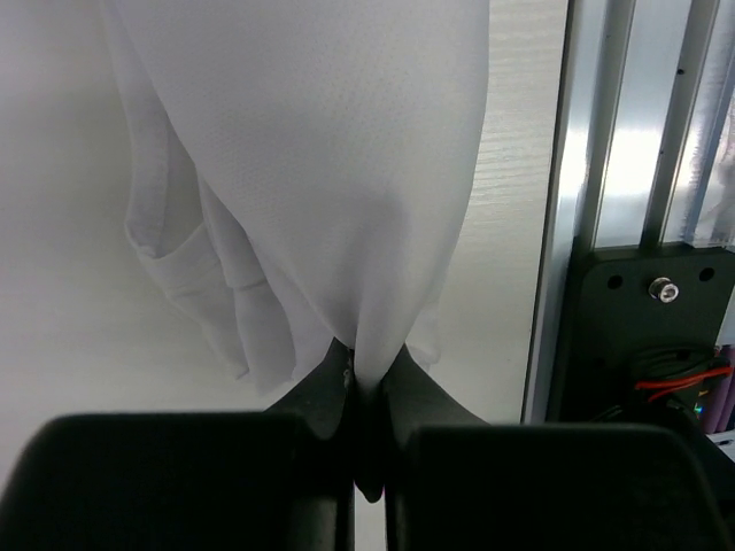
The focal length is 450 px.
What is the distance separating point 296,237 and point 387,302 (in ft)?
0.111

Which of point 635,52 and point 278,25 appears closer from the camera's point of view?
point 278,25

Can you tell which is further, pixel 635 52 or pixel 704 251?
pixel 704 251

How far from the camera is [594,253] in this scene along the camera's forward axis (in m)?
0.183

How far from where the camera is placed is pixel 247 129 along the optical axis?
11.7 centimetres

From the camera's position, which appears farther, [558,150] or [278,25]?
[558,150]

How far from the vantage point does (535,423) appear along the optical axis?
22.5 centimetres

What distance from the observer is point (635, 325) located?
7.62 inches

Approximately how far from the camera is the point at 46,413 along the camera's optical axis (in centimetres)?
19.4

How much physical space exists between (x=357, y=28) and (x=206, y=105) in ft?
0.152

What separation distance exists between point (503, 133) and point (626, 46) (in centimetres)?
5.0

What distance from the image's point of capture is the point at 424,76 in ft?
0.351

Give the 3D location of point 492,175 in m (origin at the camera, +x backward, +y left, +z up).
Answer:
(-0.171, -0.045, 0.039)

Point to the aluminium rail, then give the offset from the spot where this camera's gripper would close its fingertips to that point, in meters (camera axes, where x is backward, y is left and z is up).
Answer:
(644, 138), offset (-0.020, -0.105, 0.072)

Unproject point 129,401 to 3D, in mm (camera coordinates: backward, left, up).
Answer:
(-196, 107, -54)

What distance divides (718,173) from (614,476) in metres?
0.195

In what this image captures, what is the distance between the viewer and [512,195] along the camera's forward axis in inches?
6.91

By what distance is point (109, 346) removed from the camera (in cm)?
18.4

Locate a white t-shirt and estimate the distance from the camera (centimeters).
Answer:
[320, 138], 11.1 centimeters
